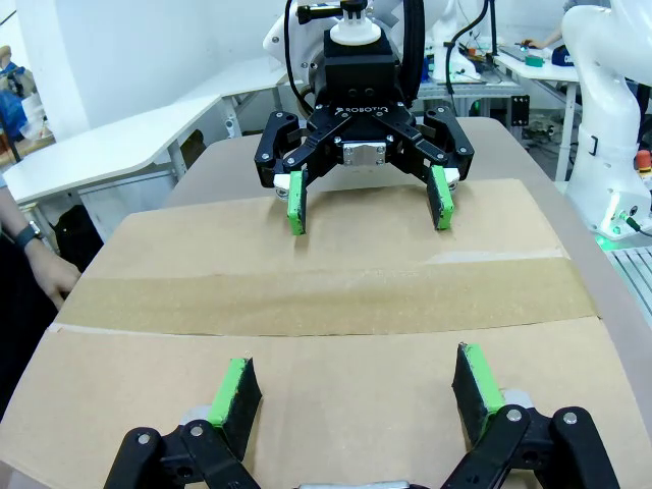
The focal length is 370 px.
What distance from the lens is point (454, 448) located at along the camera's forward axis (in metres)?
0.115

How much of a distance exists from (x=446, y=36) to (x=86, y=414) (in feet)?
5.654

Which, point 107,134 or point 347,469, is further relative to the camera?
point 107,134

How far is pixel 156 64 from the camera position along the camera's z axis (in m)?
1.895

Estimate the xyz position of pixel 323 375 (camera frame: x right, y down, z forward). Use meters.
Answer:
(-0.001, 0.053, 0.150)

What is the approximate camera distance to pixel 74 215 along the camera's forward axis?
1531mm

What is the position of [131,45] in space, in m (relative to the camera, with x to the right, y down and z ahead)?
(-1.083, -1.141, 1.639)

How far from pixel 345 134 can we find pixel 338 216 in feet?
0.195

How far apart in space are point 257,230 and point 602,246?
1.922ft

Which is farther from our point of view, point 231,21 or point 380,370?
point 231,21

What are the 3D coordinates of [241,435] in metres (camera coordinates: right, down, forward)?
(-0.028, 0.063, 0.112)

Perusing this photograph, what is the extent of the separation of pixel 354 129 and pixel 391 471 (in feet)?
0.722

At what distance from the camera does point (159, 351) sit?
0.559 feet

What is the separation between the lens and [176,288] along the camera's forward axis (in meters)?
0.210

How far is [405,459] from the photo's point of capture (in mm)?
114

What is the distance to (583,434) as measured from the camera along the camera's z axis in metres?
0.073

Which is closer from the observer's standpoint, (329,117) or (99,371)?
(99,371)

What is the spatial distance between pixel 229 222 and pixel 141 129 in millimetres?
927

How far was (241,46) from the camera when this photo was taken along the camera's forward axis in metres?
2.720

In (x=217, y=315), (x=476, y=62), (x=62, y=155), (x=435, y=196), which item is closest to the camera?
(x=217, y=315)

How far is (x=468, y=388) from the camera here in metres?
0.115

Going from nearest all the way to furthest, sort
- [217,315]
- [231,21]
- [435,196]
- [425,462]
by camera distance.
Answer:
1. [425,462]
2. [217,315]
3. [435,196]
4. [231,21]

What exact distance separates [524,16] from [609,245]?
2890 mm
